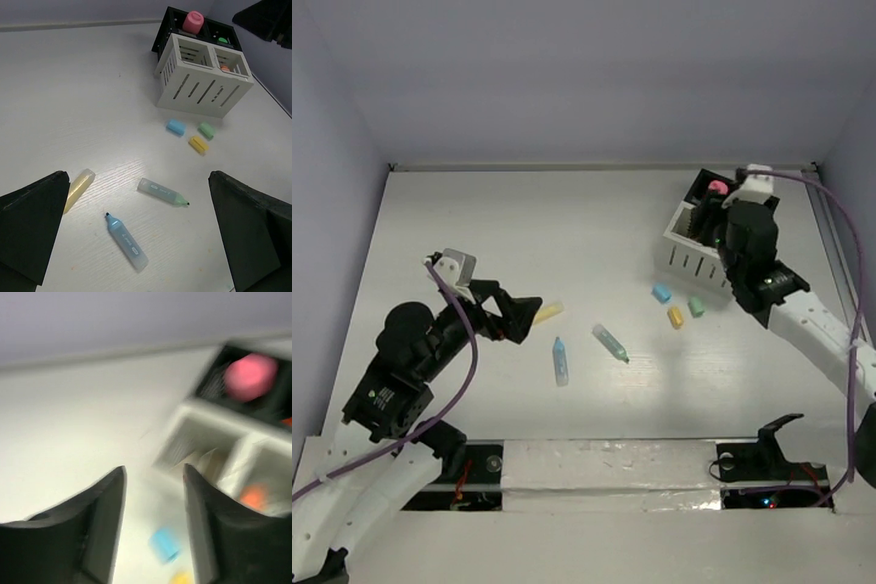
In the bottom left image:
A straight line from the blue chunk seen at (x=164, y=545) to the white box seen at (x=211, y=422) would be 18.4 cm long.
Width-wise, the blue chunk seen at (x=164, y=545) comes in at 3.8 cm.
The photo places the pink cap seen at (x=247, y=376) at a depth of 27.2 cm.
